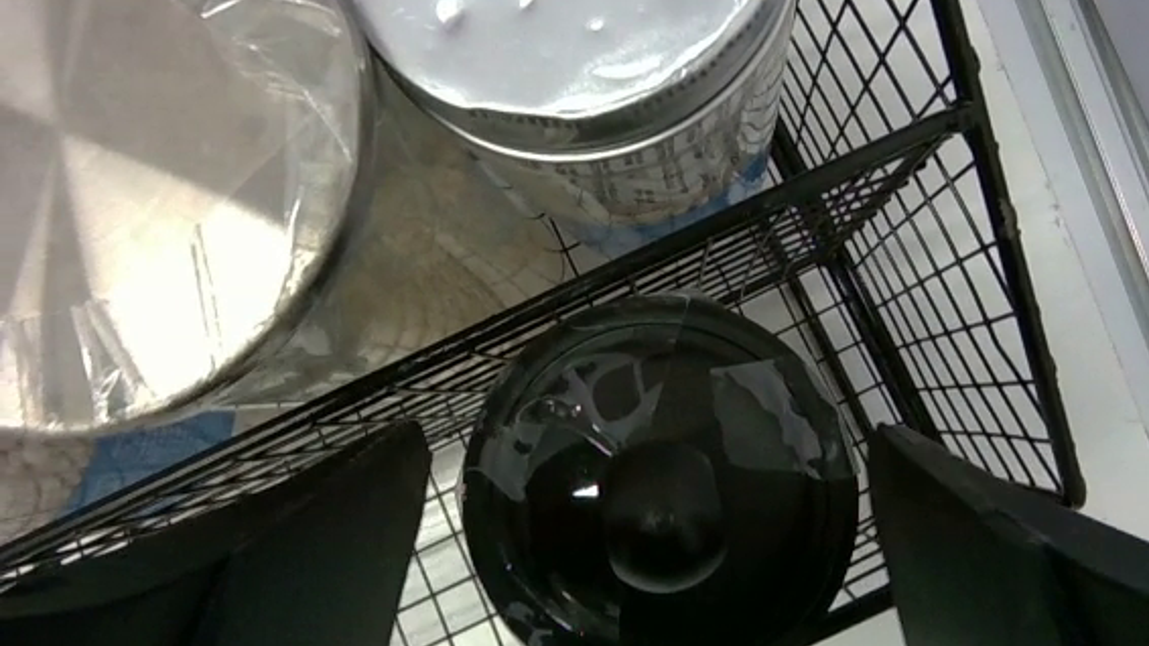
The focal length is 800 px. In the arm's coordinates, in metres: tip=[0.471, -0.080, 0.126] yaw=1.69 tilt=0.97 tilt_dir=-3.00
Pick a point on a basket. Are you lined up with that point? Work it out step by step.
Basket: at (863, 305)
Going straight down, the gripper lands at: (642, 439)
Error right in the picture ~ 0.066 m
Error up in the picture ~ 0.040 m
Picture right, in the arm's axes = (cos(yaw), sin(yaw)) = (cos(1.69), sin(1.69)) = (-0.119, 0.993)
Picture up, in the arm's axes = (-sin(yaw), cos(yaw)) = (-0.993, -0.119)
Move = error right * picture right + error up * picture up = 0.066 * (-0.119, 0.993) + 0.040 * (-0.993, -0.119) = (-0.048, 0.061) m
Target = tip + move = (0.471, -0.080) + (-0.048, 0.061) = (0.423, -0.019) m
Distance to move = sqrt((-0.048)**2 + 0.061**2) = 0.078 m
Lined up (within 0.02 m)? 0.078 >= 0.02, so no
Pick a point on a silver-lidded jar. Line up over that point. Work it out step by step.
Silver-lidded jar: at (579, 1)
Going straight down, the gripper lands at: (642, 439)
Error right in the picture ~ -0.003 m
Error up in the picture ~ 0.049 m
Picture right, in the arm's axes = (cos(yaw), sin(yaw)) = (cos(1.69), sin(1.69)) = (-0.119, 0.993)
Picture up, in the arm's axes = (-sin(yaw), cos(yaw)) = (-0.993, -0.119)
Move = error right * picture right + error up * picture up = -0.003 * (-0.119, 0.993) + 0.049 * (-0.993, -0.119) = (-0.048, -0.009) m
Target = tip + move = (0.471, -0.080) + (-0.048, -0.009) = (0.423, -0.089) m
Distance to move = sqrt((-0.048)**2 + (-0.009)**2) = 0.049 m
Lined up already (within 0.02 m)? 0.049 >= 0.02, so no
